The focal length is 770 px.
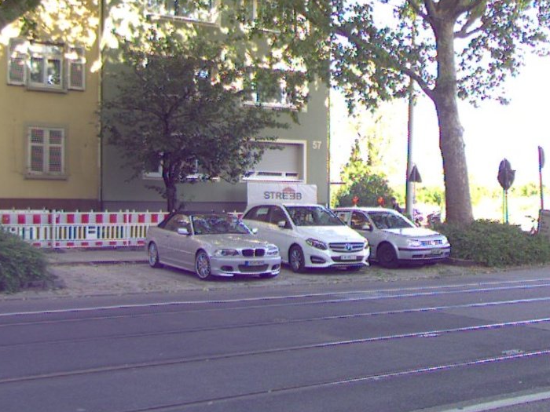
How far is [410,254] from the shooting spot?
19.0 m

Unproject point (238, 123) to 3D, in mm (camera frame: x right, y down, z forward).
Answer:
(-1270, -2784, 27128)

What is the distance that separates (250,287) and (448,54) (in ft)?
41.3

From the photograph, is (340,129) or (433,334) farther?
(340,129)

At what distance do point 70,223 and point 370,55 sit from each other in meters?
9.66

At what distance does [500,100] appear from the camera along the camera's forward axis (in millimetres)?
25527

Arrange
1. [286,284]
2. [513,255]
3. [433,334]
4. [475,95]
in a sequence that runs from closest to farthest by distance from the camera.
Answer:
[433,334], [286,284], [513,255], [475,95]

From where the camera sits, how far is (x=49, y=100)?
2727 centimetres

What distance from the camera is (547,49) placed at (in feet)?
86.6

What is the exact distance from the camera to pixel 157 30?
94.7 ft

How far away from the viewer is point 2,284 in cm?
1339

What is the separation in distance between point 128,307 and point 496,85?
18.8 m

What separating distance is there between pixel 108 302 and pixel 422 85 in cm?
1477

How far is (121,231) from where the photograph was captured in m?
22.0

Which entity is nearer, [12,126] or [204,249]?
[204,249]

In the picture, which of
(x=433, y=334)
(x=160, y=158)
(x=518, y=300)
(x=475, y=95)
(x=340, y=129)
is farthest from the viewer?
(x=340, y=129)

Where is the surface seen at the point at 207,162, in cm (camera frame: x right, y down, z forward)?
(-264, -165, 3036)

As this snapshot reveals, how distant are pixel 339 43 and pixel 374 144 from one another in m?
48.9

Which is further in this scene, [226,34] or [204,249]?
[226,34]

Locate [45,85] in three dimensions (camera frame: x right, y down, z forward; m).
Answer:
(-7.99, -4.07, 27.14)

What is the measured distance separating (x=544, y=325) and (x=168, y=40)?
762 inches

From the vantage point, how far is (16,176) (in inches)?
1052

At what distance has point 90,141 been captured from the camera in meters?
28.0
